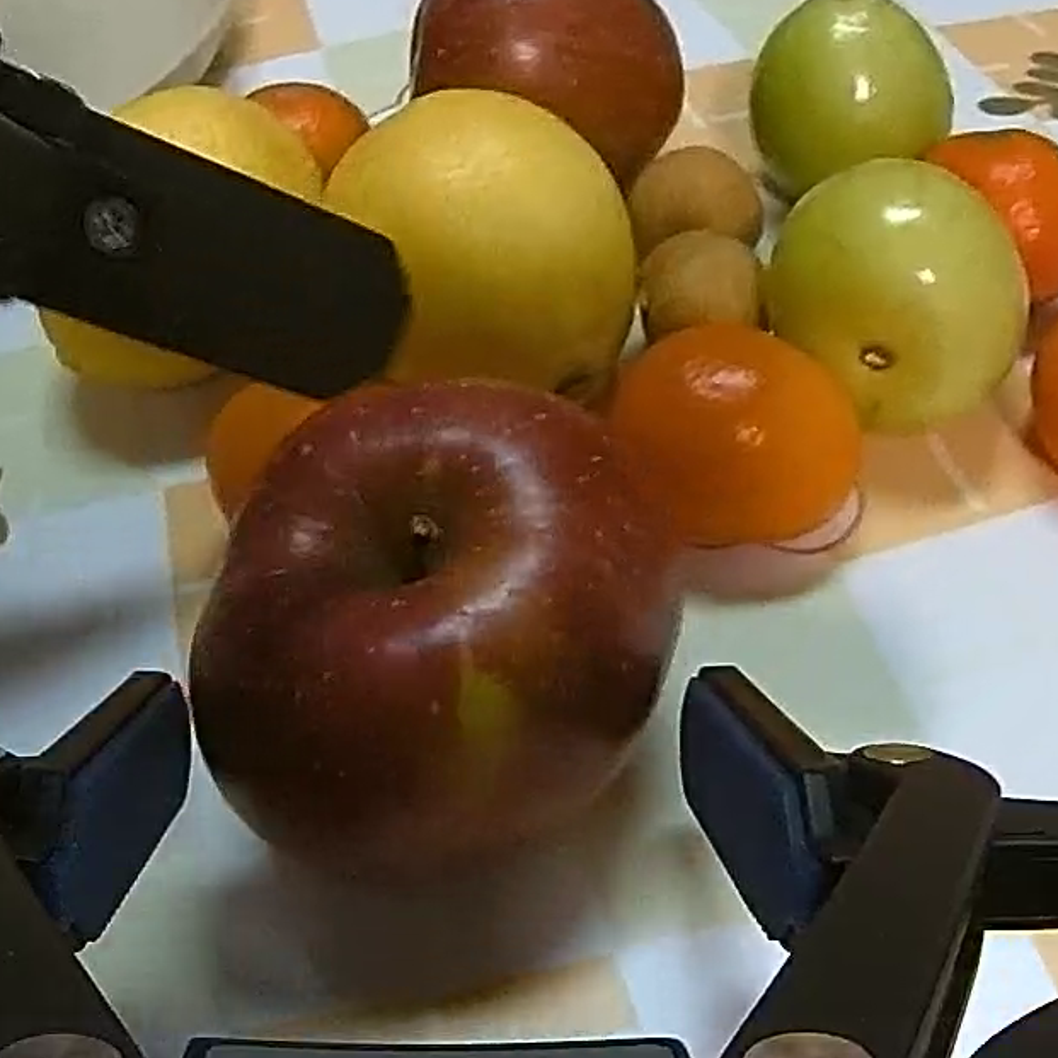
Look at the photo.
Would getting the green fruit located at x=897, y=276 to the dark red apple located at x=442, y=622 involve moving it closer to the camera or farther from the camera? closer
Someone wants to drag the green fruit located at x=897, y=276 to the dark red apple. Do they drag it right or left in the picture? left
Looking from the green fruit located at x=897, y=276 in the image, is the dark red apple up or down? down
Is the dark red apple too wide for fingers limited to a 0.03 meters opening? yep
